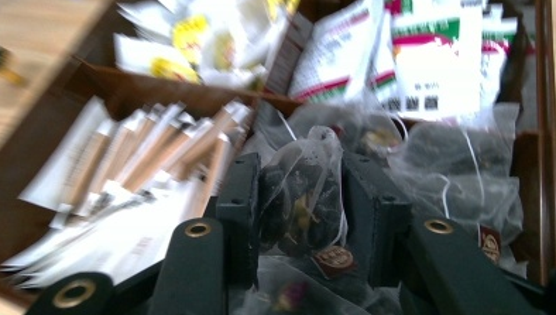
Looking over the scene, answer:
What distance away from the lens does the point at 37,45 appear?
0.30 m

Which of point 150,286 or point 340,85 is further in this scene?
point 340,85

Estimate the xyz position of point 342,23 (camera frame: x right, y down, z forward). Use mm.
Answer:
(42, -87, 199)

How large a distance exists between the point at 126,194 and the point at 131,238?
3.0cm

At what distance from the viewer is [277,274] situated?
0.13 metres

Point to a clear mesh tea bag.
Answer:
(299, 191)

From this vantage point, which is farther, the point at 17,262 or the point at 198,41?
the point at 198,41

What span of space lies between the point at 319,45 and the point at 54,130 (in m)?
0.17

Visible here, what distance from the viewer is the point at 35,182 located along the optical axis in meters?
0.17

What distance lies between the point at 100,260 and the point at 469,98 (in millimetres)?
195

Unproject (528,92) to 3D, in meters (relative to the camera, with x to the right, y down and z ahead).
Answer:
(0.125, -0.033, 0.154)

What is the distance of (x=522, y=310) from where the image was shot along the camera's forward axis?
4.7cm

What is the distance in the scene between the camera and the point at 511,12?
0.17 metres

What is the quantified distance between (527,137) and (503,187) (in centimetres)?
2.6

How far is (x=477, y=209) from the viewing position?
0.12 metres

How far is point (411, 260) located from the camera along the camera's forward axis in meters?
0.07

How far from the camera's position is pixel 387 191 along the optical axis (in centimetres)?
7.6

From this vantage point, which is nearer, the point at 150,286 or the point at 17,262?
the point at 150,286
